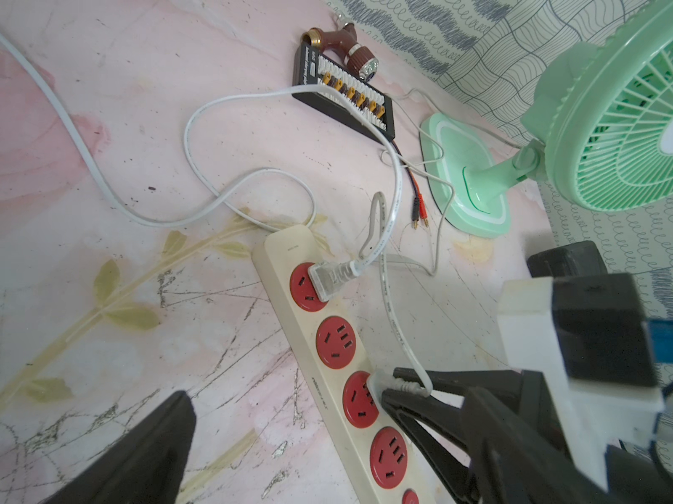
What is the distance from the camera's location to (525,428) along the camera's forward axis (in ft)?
0.253

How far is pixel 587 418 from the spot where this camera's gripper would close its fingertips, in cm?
10.8

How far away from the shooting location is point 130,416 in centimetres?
16.5

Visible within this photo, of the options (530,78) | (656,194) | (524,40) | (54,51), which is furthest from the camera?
(530,78)

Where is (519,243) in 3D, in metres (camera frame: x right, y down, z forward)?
(0.343, -0.016, 0.542)

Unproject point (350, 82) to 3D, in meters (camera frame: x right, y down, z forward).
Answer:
(0.017, -0.200, 0.352)

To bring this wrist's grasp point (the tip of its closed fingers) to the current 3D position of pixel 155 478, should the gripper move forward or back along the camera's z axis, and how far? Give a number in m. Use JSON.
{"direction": "back", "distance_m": 0.018}

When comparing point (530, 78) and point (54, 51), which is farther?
point (530, 78)

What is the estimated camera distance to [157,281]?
192 mm

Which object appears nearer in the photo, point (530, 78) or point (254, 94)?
point (254, 94)

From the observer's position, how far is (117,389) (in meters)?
0.165

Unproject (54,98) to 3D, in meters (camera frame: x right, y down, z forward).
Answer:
(-0.192, -0.098, 0.184)

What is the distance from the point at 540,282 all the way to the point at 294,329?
158 millimetres

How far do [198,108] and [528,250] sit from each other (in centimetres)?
58.9

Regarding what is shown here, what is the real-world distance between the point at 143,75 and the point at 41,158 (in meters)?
0.100

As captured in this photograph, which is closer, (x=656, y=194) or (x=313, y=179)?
(x=313, y=179)

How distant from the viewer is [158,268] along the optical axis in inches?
7.64

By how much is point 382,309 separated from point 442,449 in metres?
0.132

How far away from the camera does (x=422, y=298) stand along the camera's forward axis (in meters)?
0.341

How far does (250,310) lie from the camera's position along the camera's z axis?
0.222m

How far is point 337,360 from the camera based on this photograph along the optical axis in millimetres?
219

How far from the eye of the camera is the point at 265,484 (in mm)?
195

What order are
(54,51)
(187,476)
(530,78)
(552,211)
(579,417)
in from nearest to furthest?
(579,417)
(187,476)
(54,51)
(530,78)
(552,211)

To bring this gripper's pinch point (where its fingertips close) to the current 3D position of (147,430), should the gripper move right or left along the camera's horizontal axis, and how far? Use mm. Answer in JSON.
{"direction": "left", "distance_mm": 48}

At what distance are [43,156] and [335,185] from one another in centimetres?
23.3

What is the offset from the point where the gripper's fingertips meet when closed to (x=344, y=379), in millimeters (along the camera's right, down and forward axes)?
(8, 43, 123)

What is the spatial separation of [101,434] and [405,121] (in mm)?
467
